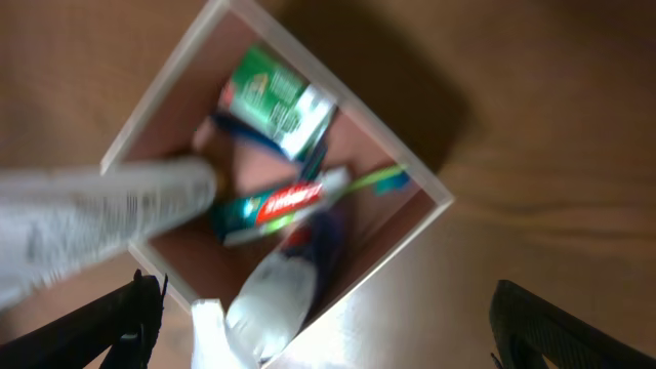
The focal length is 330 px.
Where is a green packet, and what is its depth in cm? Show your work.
Location: (285, 108)
Endpoints: (232, 75), (322, 135)
Apparent size = sqrt((322 - 232)^2 + (135 - 75)^2) = 108 px
Actual size ≈ 9.1 cm
Depth = focal length * actual size / apparent size = 330 * 9.1 / 108 = 27.8 cm
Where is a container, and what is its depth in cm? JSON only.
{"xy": [208, 270], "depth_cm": 30.0}
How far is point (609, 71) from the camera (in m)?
0.244
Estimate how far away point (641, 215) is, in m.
0.254
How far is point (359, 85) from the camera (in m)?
0.285
